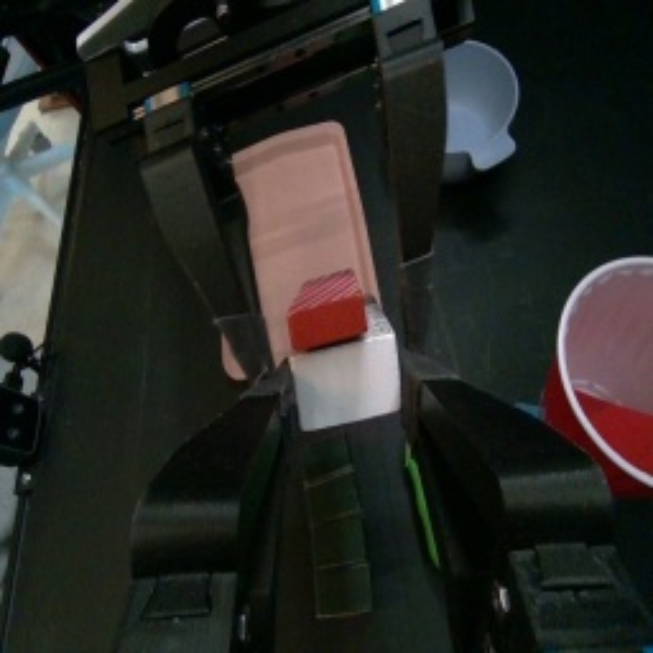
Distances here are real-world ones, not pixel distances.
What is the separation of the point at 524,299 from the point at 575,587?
319 millimetres

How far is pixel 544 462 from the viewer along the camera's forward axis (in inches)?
2.97

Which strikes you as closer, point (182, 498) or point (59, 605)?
point (182, 498)

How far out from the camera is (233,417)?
0.101 m

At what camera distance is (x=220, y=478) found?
0.078m

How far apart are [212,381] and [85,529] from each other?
0.463 ft

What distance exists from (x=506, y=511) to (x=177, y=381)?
35.8 centimetres

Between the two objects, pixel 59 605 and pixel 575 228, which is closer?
pixel 59 605

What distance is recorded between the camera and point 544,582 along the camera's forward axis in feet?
0.222

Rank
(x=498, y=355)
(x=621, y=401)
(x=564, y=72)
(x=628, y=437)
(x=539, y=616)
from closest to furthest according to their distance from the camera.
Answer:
1. (x=539, y=616)
2. (x=628, y=437)
3. (x=621, y=401)
4. (x=498, y=355)
5. (x=564, y=72)

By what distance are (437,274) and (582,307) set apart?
5.82 inches

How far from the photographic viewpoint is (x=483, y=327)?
0.350 meters

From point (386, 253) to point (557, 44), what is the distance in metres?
0.300

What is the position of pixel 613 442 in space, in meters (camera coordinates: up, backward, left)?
(-0.056, -0.250, -0.179)

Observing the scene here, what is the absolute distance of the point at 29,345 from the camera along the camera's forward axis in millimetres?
399

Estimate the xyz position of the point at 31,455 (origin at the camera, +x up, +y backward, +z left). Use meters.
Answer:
(-0.090, -0.365, 0.273)

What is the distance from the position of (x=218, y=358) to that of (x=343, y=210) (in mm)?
172

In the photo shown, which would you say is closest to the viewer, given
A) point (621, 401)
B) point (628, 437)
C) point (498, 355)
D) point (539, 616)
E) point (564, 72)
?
point (539, 616)

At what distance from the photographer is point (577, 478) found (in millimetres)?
72

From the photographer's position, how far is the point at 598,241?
1.191 ft

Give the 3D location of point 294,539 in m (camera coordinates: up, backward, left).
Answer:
(-0.125, -0.310, 0.026)

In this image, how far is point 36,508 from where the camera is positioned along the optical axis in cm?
35.7

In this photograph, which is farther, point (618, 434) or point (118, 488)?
point (118, 488)
